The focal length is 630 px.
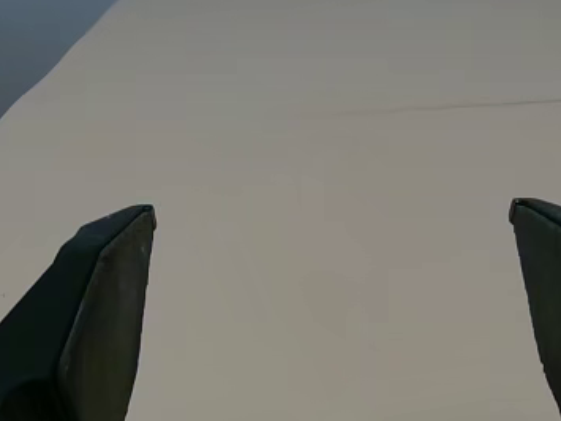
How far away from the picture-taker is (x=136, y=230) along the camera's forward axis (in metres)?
0.117

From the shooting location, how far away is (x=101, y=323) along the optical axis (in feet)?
0.313

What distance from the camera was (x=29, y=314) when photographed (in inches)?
3.45

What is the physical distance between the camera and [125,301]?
108 millimetres

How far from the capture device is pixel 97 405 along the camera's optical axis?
0.294ft

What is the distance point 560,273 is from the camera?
10.4 centimetres

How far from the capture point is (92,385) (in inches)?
3.50

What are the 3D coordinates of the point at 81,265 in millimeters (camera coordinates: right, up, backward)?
(-31, -8, -97)

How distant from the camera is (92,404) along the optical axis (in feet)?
0.289

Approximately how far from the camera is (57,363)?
0.079m
